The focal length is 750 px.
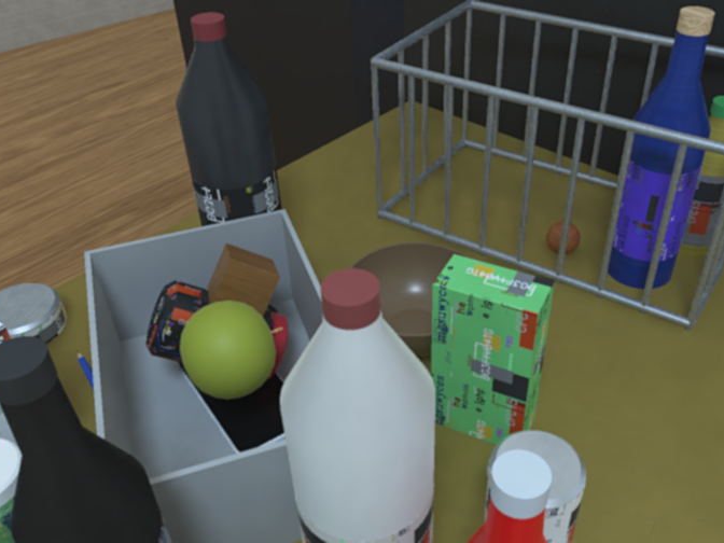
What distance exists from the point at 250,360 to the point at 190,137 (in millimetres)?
245

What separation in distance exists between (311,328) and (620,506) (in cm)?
33.1

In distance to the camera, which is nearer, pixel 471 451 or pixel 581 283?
pixel 471 451

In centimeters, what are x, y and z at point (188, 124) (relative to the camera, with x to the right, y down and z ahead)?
(-16.5, -14.0, 72.1)

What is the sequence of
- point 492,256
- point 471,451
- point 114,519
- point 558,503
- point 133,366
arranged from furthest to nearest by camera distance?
point 492,256, point 133,366, point 471,451, point 558,503, point 114,519

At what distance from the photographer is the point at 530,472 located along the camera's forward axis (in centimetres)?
38.1

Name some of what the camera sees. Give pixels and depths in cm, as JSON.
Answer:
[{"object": "ball", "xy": [556, 236], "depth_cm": 87.6}, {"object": "can", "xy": [29, 310], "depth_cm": 80.8}, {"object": "bottle", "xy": [360, 425], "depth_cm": 39.0}]

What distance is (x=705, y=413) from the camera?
69.8 centimetres

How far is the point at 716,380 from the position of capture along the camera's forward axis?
72.9 centimetres

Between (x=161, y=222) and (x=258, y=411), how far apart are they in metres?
1.83

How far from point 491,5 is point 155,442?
66.8cm

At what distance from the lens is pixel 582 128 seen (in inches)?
28.96

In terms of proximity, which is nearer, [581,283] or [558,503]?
[558,503]

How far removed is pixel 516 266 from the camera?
0.88m

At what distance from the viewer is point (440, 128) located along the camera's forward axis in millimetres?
1163

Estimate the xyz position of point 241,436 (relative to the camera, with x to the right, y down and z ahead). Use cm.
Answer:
(-10.9, 15.1, 69.0)

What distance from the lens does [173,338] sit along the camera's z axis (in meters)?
0.67

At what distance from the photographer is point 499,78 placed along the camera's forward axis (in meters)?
1.01
